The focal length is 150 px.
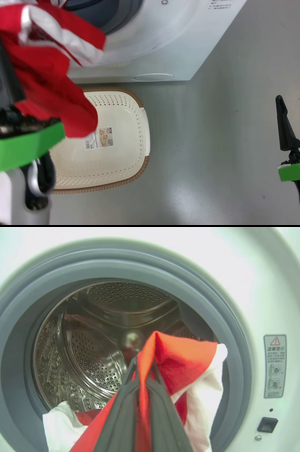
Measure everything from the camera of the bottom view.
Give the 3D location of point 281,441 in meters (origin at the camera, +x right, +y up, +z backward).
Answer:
(0.160, -0.125, -0.189)

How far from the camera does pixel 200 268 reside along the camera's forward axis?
13.3 cm

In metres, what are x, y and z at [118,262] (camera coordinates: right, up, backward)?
(-0.028, 0.068, -0.132)

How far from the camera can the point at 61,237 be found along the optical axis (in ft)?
0.403

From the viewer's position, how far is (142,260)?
0.134m

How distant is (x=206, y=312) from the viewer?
0.475ft

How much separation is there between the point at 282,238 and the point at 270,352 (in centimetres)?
10.3

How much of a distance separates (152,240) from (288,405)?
0.748 ft

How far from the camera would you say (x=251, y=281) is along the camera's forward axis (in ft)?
0.450

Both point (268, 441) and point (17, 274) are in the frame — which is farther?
point (268, 441)

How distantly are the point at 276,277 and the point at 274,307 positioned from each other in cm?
2.7

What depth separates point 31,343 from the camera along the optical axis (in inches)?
8.63

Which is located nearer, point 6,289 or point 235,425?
point 6,289

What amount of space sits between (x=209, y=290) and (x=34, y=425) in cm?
29.9

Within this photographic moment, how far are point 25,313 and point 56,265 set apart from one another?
0.251 ft

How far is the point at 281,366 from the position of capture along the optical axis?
0.164 metres

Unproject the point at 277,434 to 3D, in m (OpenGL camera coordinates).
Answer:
(0.154, -0.115, -0.188)

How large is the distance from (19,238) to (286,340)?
268 mm

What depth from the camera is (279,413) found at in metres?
0.181

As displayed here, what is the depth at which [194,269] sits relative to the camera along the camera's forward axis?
0.134 metres
